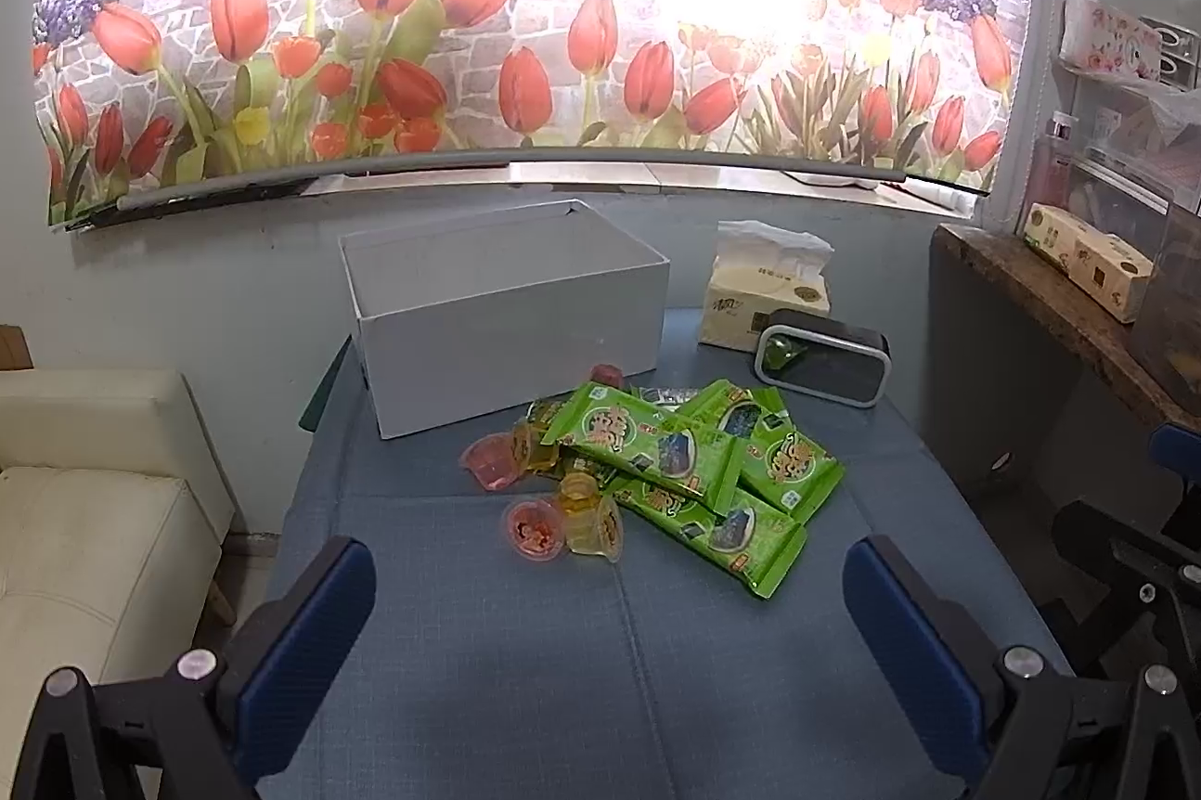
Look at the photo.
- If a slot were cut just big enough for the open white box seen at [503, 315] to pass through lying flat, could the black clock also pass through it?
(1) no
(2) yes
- 2
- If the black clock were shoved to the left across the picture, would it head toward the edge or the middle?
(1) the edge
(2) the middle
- 2
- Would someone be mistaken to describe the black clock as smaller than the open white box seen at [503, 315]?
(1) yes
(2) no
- 2
